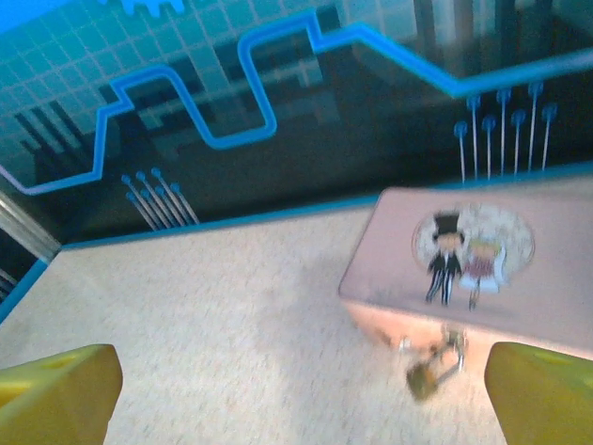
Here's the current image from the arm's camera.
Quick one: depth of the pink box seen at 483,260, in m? 0.362 metres.
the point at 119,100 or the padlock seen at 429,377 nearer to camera The padlock seen at 429,377.
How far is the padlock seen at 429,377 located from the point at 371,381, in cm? 6.6 centimetres.
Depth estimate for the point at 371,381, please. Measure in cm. 39.8 centimetres.
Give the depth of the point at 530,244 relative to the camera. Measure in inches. 14.0 inches.
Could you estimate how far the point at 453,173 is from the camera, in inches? 22.8 inches.
